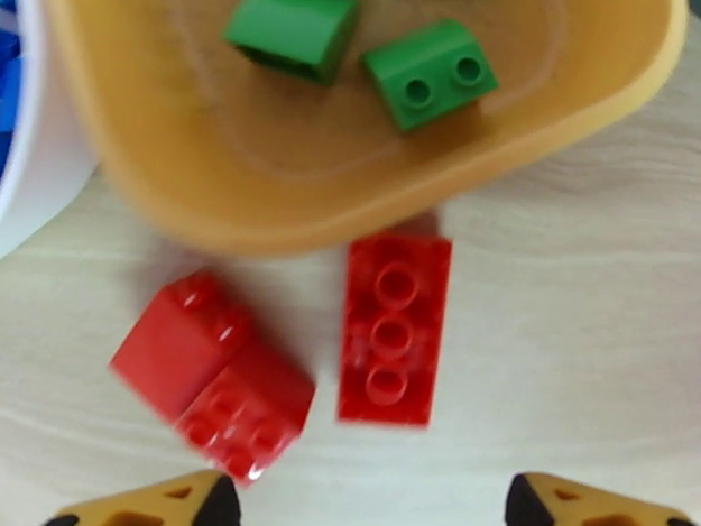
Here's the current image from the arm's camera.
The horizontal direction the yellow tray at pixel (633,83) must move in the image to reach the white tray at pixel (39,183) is left.
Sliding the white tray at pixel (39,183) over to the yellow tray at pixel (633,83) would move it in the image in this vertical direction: up.
